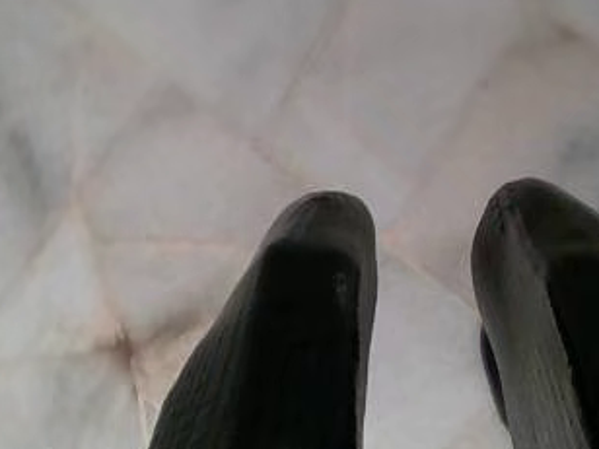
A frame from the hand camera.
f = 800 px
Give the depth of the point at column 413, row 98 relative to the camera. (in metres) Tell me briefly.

About 0.697 m from the camera.

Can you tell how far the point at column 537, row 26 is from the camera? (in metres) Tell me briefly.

The point at column 537, row 26 sits about 0.677 m away.

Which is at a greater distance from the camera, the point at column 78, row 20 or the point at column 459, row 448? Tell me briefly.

That would be the point at column 78, row 20.

